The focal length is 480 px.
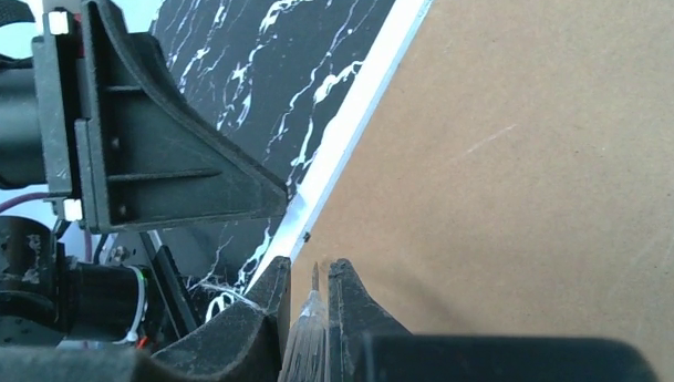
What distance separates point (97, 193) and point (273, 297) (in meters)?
0.137

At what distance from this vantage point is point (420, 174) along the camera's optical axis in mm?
210

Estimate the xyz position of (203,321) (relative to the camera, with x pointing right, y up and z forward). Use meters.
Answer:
(-0.097, -0.095, 0.343)

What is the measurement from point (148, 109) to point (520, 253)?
170 mm

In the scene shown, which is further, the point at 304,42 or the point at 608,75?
the point at 304,42

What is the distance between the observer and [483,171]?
0.189 metres

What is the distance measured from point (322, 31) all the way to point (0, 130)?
194 mm

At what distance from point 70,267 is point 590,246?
0.356 meters

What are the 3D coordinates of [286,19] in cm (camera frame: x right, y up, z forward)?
(-3.7, 12.6, 35.7)

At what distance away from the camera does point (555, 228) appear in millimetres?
164

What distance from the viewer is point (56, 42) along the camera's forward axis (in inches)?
8.04

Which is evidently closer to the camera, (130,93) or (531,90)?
(531,90)

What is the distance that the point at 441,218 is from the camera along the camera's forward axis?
0.647 feet

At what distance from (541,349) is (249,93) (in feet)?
1.170

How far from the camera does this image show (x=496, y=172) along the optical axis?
185mm

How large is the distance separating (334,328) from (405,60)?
172 mm

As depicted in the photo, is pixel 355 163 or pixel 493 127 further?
pixel 355 163

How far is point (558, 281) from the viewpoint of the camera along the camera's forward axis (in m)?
0.158

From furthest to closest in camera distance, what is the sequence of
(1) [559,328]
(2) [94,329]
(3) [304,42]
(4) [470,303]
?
(2) [94,329]
(3) [304,42]
(4) [470,303]
(1) [559,328]

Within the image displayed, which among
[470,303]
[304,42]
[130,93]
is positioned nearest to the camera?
[470,303]

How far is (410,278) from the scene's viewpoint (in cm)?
20.0

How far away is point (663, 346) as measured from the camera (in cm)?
13.3

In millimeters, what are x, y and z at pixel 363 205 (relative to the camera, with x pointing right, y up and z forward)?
(13, -7, 229)
